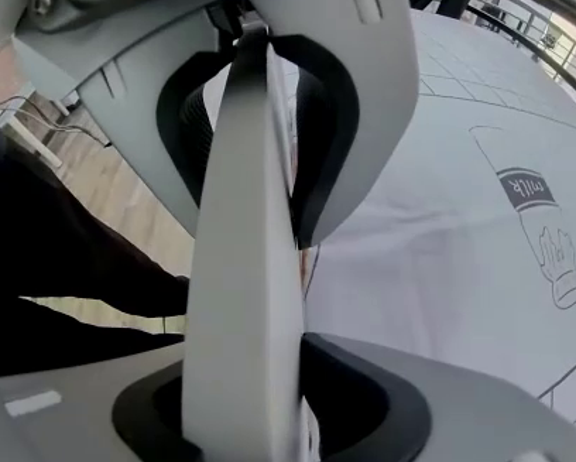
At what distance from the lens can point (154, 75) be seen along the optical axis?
0.044 metres

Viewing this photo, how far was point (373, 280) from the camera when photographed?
4.85 inches

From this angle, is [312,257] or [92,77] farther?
[312,257]

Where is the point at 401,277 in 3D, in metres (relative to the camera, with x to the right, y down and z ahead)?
(0.070, 0.028, 0.123)

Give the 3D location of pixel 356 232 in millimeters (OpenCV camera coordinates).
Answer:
(44, 1, 136)

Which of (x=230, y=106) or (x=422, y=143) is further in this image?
(x=422, y=143)

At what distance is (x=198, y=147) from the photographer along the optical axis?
0.242 ft

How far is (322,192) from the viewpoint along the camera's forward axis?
0.272ft

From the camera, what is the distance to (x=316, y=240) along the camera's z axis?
10.6 cm

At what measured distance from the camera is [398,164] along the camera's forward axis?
0.516 feet

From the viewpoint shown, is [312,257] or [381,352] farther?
[312,257]

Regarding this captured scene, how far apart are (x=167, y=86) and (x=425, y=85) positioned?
0.288 metres

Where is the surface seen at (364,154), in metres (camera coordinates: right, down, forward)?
(0.028, -0.027, 0.072)

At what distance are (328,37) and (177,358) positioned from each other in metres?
0.114

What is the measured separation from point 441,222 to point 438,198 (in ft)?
0.067

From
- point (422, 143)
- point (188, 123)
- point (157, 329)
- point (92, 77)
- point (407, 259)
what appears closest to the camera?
point (92, 77)

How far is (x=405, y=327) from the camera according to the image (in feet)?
0.363

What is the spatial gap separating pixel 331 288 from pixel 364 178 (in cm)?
6.9

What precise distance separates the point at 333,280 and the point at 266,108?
0.098 metres

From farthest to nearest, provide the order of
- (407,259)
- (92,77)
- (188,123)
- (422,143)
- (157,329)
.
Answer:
(157,329) > (422,143) > (407,259) > (188,123) > (92,77)

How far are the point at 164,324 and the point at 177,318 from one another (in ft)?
0.215

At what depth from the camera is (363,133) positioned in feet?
0.216

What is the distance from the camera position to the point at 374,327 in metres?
0.112
